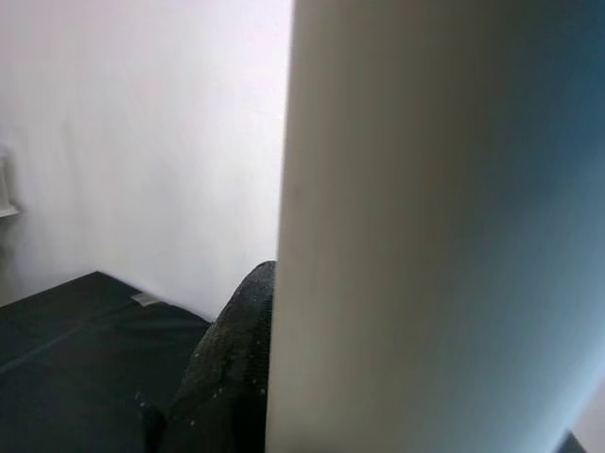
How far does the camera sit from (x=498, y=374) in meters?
0.06

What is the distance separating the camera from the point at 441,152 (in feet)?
0.16

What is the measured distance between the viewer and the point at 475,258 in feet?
0.17

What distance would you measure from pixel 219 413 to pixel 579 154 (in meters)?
0.06

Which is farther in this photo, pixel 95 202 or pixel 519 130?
pixel 95 202

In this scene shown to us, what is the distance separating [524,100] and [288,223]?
0.04 meters

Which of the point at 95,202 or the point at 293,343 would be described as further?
the point at 95,202

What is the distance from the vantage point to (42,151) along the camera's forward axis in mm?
803

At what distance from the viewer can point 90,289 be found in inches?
32.97

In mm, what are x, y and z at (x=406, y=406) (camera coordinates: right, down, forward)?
(16, 28, 60)

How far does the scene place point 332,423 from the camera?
6.3 cm

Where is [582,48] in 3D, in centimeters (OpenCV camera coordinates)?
(3.2, -2.0, 4.4)

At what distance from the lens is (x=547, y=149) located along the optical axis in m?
0.05

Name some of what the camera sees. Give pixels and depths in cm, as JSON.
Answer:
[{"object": "leg", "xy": [425, 237], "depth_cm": 5.2}]

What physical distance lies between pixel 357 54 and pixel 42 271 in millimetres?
1069

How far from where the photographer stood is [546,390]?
0.202 ft

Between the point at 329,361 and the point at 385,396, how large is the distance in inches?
0.41
